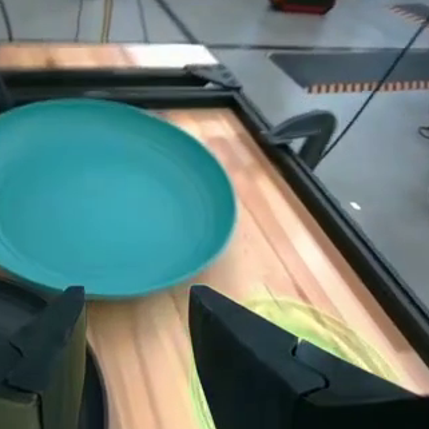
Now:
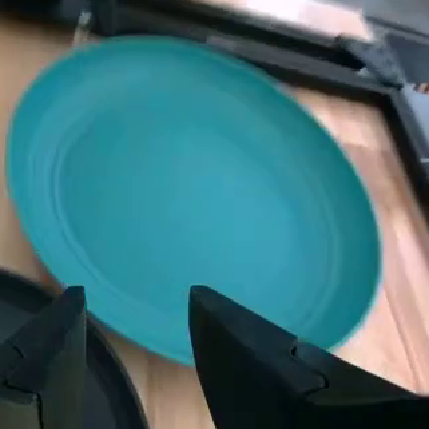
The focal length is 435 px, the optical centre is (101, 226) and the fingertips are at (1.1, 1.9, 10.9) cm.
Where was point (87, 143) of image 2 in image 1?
[9, 185]
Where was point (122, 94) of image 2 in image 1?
[26, 146]
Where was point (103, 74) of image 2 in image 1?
[9, 136]
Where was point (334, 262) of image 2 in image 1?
[209, 214]
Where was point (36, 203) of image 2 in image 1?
out of view
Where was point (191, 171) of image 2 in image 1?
[92, 185]
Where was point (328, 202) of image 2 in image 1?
[195, 176]
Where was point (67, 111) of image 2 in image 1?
out of view
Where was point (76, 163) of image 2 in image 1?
[4, 199]
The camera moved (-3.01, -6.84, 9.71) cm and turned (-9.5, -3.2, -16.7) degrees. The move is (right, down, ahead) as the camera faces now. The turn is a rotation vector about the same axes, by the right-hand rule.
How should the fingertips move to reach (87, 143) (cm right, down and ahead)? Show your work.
In image 1: (9, 185)
Lens distortion: small
Without the rotation = (9, 185) rotated by (9.5, 3.2, 16.7) degrees = (58, 90)
Shift in y = 90 - 143 = -53 px
Pixels from centre = 90 - 226 = -136 px
Depth = (focal length * move down - pixels from centre * move ahead) / shift = (435 * (-6.84) - (-136) * 9.71) / (-53) = (-2975.4 - (-1320.56)) / (-53) = -1654.84 / (-53) = 31.2 cm
Right of the camera = (x - centre x) * depth / focal length = (87 - 101) * 31.2 / 435 = -1.0 cm
Down from the camera = (y - centre y) * depth / focal length = (143 - 226) * 31.2 / 435 = -6.0 cm
From the fingertips = (right, down, depth) - fingertips = (-1.0, -6.0, 31.2) - (1.1, 1.9, 10.9) = (-2.1, -7.9, 20.3) cm
Would closing now pinch that exact spot? no
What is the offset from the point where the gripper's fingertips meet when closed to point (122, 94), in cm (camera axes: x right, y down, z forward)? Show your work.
In image 1: (26, 146)
Lens distortion: small
Without the rotation = (26, 146) rotated by (9.5, 3.2, 16.7) degrees = (85, 54)
Shift in y = 54 - 94 = -40 px
Pixels from centre = 54 - 226 = -172 px
Depth = (focal length * move down - pixels from centre * move ahead) / shift = (435 * (-6.84) - (-172) * 9.71) / (-40) = (-2975.4 - (-1670.12)) / (-40) = -1305.28 / (-40) = 32.6 cm
Right of the camera = (x - centre x) * depth / focal length = (122 - 101) * 32.6 / 435 = 1.6 cm
Down from the camera = (y - centre y) * depth / focal length = (94 - 226) * 32.6 / 435 = -9.9 cm
From the fingertips = (right, down, depth) - fingertips = (1.6, -9.9, 32.6) - (1.1, 1.9, 10.9) = (0.5, -11.8, 21.7) cm
Would closing now pinch that exact spot? no
